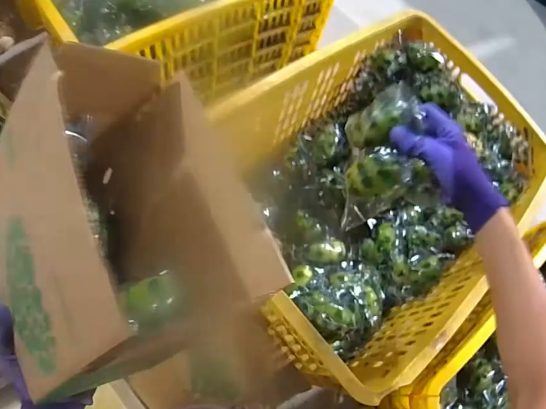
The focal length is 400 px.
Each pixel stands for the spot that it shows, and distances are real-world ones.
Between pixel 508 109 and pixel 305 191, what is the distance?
43.3 cm

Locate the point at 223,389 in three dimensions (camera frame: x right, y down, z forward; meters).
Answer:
(-0.074, 0.294, 0.576)

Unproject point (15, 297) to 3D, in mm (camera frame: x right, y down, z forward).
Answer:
(-179, 65, 229)

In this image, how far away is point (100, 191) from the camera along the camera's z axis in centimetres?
36.8

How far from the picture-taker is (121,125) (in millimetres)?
347

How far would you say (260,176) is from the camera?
27.98 inches

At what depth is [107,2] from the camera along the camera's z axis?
2.097ft

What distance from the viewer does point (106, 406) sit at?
0.403m

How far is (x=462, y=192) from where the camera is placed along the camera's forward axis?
1.237ft

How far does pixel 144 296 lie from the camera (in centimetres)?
26.6

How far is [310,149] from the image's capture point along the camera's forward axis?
0.714 metres

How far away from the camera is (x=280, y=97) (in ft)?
1.928

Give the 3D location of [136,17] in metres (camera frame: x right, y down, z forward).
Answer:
(-0.249, -0.358, 0.654)
